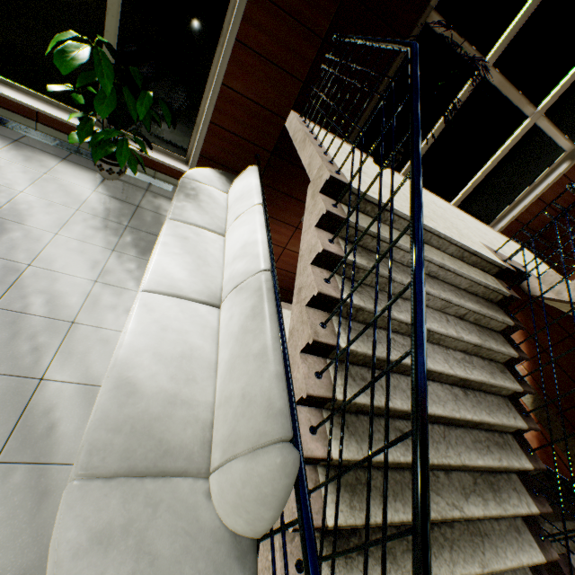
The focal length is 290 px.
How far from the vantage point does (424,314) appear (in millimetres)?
1323

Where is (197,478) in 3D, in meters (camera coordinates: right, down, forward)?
(-0.45, 0.95, 1.43)

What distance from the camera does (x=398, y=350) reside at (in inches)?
89.9

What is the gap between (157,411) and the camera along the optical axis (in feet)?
5.03

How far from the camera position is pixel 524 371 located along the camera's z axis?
584 cm

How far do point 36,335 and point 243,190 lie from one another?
7.67 feet

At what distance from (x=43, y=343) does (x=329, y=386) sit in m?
2.07

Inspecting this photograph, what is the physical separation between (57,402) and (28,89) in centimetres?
425

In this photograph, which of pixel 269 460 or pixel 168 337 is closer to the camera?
pixel 269 460

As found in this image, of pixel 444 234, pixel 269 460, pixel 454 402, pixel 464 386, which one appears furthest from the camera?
pixel 444 234

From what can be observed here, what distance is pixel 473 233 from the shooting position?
13.3 feet

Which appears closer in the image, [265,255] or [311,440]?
[311,440]

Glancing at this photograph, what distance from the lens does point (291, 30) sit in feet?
11.6

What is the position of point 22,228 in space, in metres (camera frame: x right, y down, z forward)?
(-2.48, -0.55, 2.69)

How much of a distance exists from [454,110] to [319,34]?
1.91 m

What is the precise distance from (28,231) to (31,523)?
7.89 ft

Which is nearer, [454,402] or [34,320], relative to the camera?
[34,320]

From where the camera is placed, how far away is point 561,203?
5781 millimetres

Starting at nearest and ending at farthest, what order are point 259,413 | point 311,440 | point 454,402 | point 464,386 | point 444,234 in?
point 259,413
point 311,440
point 454,402
point 464,386
point 444,234

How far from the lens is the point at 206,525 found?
130 cm

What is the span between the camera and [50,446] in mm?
1716

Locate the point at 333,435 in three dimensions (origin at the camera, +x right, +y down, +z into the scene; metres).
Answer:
(0.30, 0.96, 1.86)

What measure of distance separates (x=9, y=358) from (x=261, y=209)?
2.22 m
